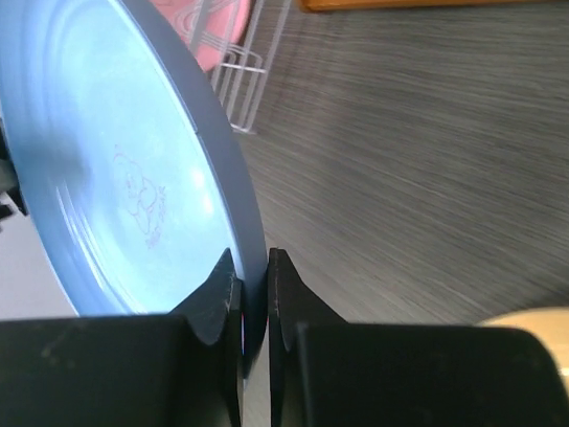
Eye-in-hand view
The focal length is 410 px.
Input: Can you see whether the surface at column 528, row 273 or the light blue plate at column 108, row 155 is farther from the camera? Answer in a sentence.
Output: The farther one is the surface at column 528, row 273.
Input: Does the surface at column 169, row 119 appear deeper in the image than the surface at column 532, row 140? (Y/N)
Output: N.
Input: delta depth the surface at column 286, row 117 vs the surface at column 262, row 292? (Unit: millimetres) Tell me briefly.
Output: Just about 294 millimeters.
